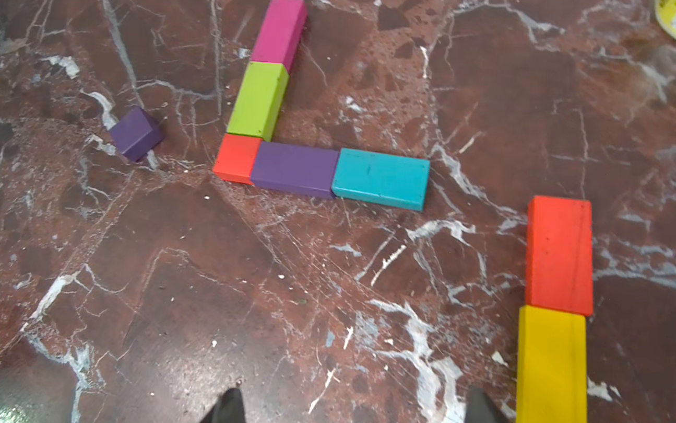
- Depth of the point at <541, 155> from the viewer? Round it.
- about 0.22 m
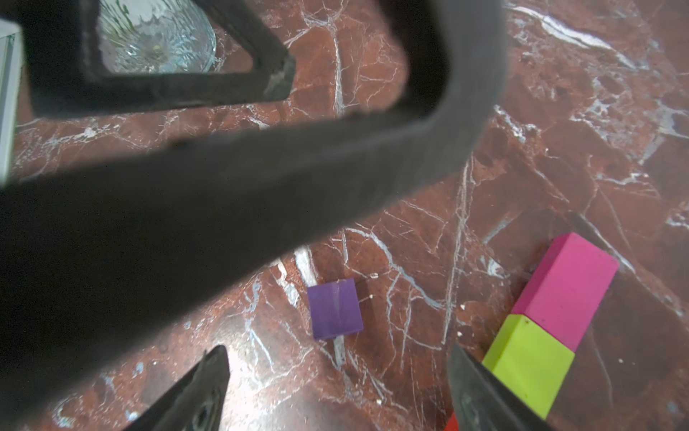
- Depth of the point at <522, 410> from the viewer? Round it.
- about 0.06 m
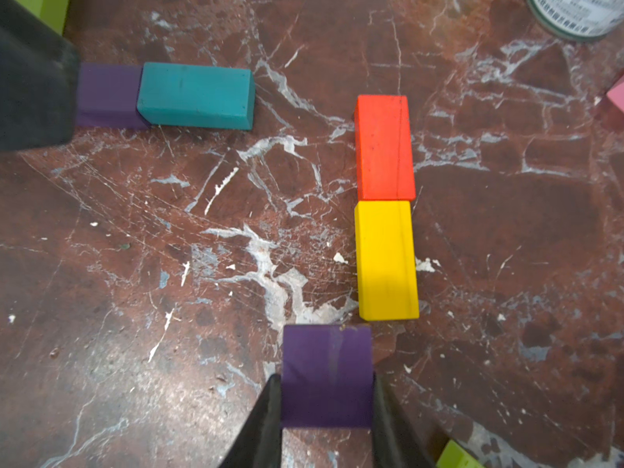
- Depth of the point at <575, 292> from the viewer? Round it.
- about 0.15 m
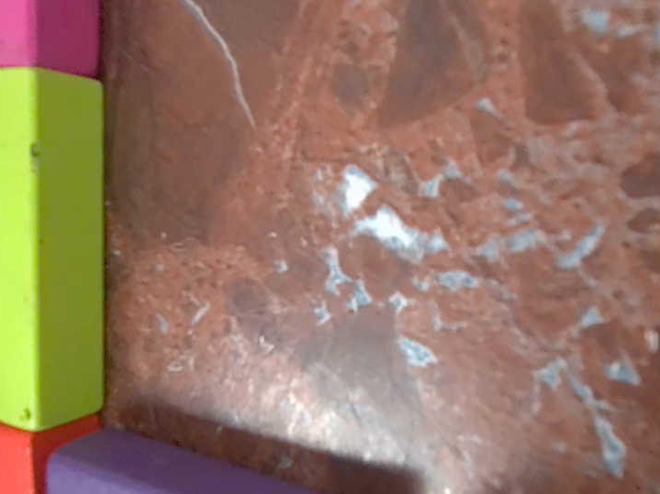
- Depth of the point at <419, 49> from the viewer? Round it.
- about 0.09 m
